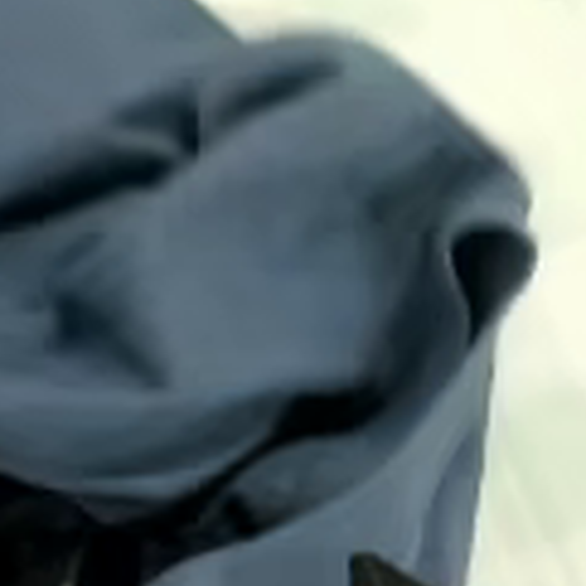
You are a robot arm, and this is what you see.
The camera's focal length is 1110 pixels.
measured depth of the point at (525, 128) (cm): 36.5
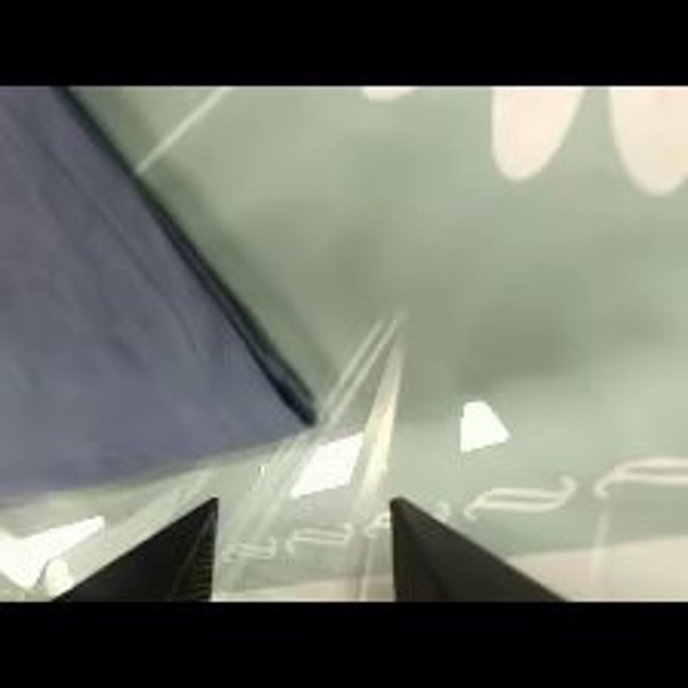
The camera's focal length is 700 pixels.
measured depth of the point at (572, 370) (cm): 16.1
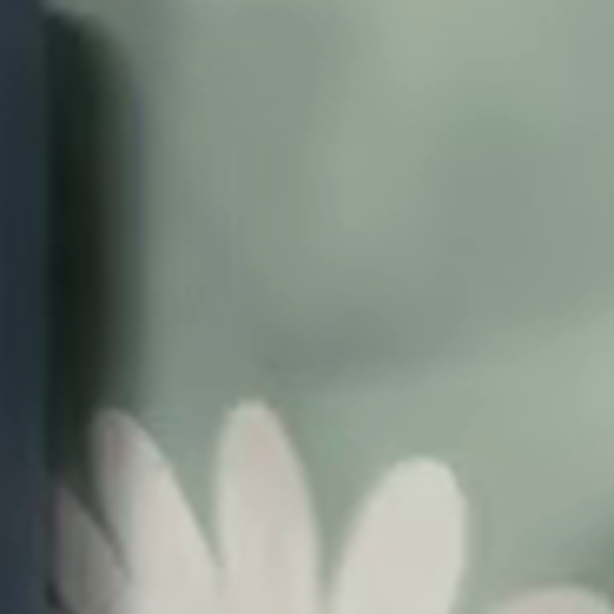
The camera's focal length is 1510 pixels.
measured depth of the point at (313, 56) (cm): 16.0
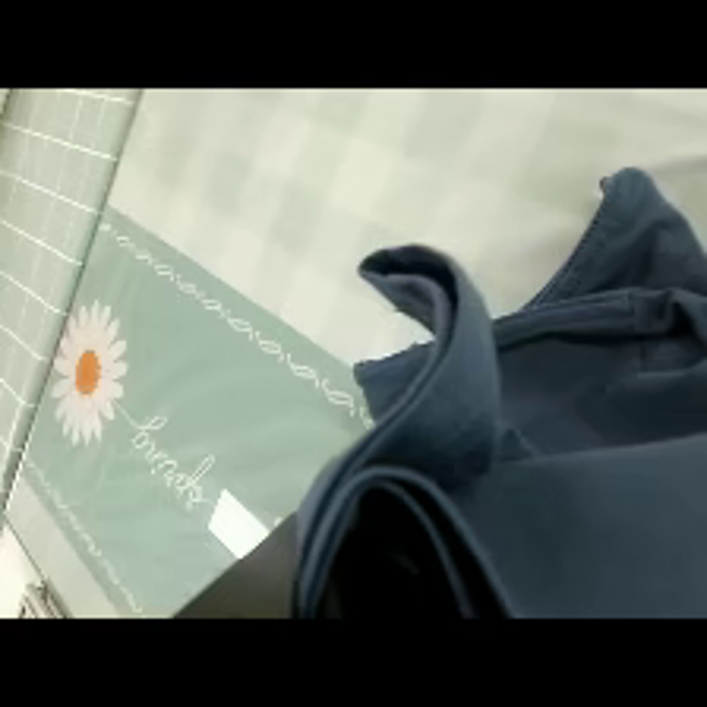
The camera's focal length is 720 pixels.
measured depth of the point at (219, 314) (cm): 51.1
